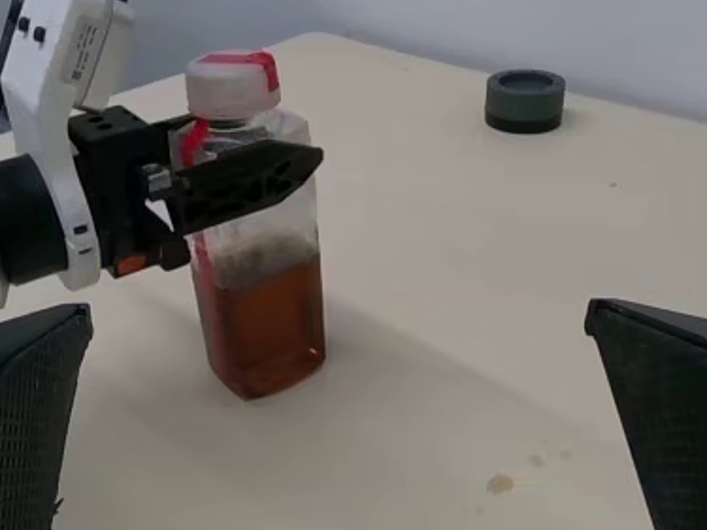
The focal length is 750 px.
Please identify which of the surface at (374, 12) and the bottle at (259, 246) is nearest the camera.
Closer: the bottle at (259, 246)

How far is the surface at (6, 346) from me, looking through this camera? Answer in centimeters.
The camera is 7.6 centimeters from the surface at (6, 346).

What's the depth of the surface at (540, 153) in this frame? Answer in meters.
Around 0.590 meters.

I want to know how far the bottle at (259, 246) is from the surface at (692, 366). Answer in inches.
Roughly 9.5 inches.

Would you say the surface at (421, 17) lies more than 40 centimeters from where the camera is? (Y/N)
Y

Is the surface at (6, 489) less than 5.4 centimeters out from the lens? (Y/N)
N

